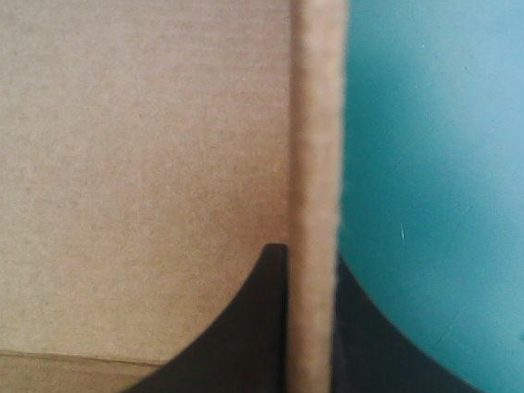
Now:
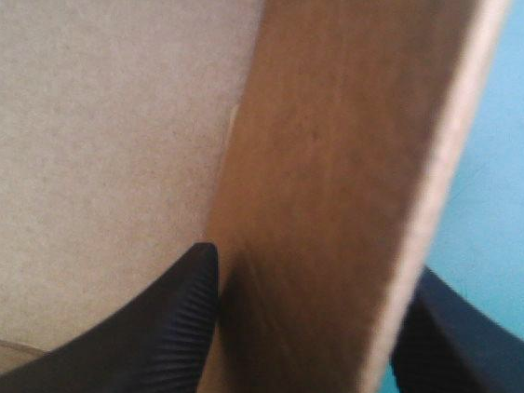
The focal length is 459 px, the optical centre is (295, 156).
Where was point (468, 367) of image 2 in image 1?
on the gripper
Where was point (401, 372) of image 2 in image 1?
on the gripper
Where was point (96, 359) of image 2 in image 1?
on the gripper
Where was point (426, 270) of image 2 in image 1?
on the gripper
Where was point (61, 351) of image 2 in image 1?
on the gripper
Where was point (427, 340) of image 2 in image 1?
on the gripper
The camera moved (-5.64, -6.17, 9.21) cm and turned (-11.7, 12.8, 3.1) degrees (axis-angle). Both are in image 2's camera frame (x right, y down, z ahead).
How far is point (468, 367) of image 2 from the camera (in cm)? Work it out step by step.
Match in image 1: it moves with the camera, so can't triangulate
Estimated depth: about 6.9 cm
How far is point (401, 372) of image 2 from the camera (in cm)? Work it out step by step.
Match in image 1: it moves with the camera, so can't triangulate
Estimated depth: about 10.3 cm
